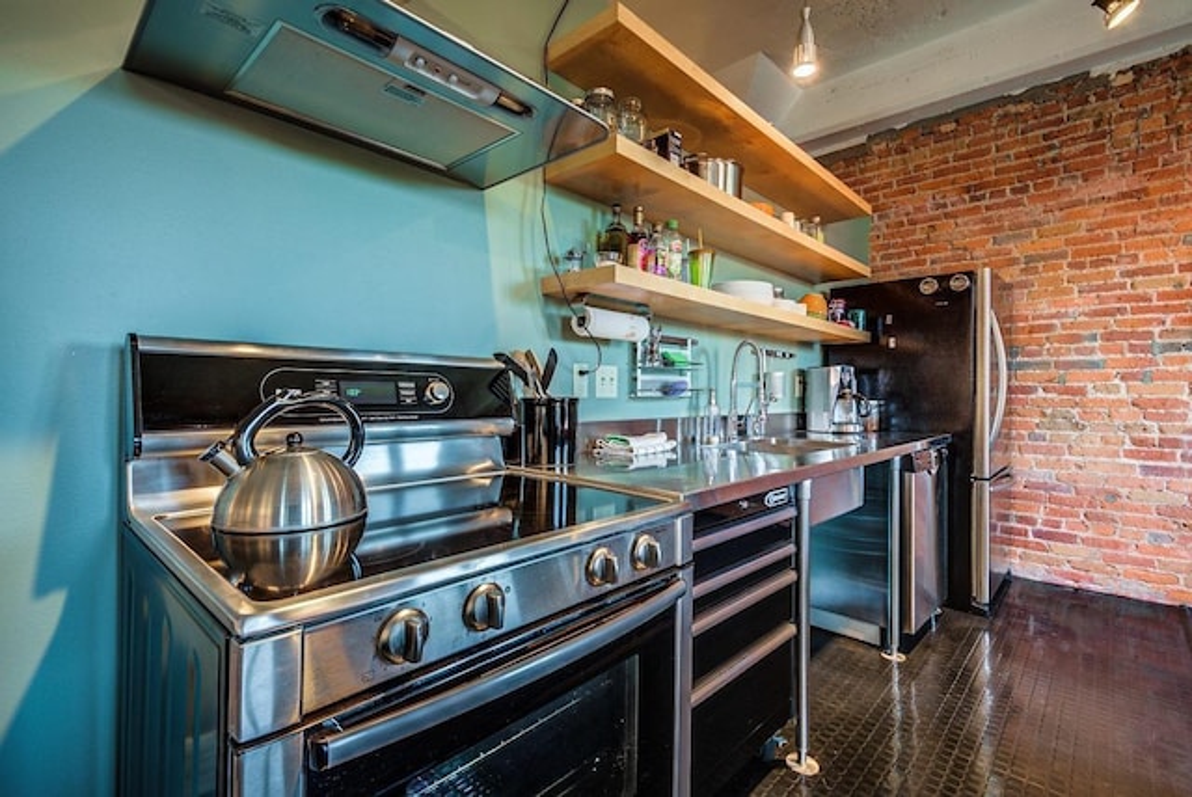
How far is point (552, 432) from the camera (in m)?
1.616
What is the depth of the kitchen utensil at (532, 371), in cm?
165.2
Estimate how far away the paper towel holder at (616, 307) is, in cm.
208.6
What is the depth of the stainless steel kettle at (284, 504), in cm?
83.5
